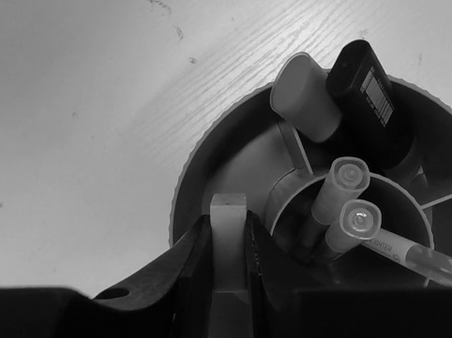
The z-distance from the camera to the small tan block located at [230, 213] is 0.132 m.
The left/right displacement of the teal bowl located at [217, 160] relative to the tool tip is 0.010 m to the left.
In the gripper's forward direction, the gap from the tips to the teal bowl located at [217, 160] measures 0.063 m.
